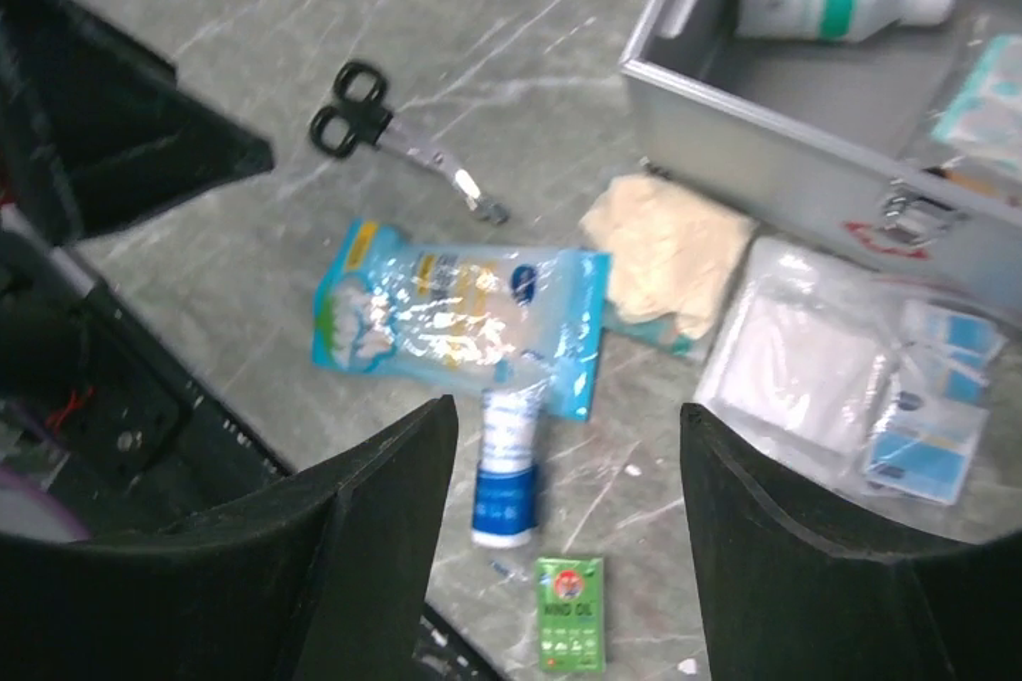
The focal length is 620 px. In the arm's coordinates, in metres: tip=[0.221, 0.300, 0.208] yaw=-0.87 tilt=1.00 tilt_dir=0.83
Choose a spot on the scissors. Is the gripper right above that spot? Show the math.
Scissors: at (365, 121)
Spot straight below the gripper: (650, 413)
Gap right in the image ~ -0.172 m
Gap up in the image ~ 0.181 m
Image right, in the arm's axes = (cos(yaw), sin(yaw)) = (cos(-0.87), sin(-0.87)) = (0.645, -0.764)
Image up, in the arm's axes = (-sin(yaw), cos(yaw)) = (0.764, 0.645)
Move = gap right * image right + gap up * image up = -0.172 * (0.645, -0.764) + 0.181 * (0.764, 0.645) = (0.027, 0.248) m
New position = tip + move = (0.221, 0.300) + (0.027, 0.248) = (0.248, 0.548) m
Distance to move = sqrt(0.027**2 + 0.248**2) = 0.249 m
Lined up (within 0.02 m)? 0.249 >= 0.02, so no
